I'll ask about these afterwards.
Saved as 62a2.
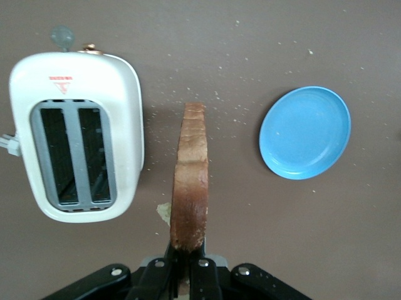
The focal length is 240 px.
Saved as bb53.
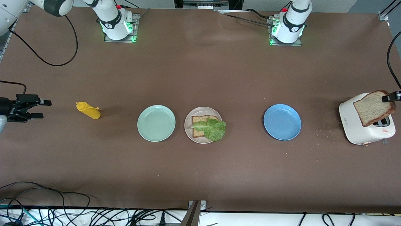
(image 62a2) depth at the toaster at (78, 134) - 29.4 cm
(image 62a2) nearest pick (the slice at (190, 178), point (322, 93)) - the slice at (190, 178)
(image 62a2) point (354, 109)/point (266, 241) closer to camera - point (354, 109)
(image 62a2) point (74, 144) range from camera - 29.6 cm
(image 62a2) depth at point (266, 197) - 55.8 cm
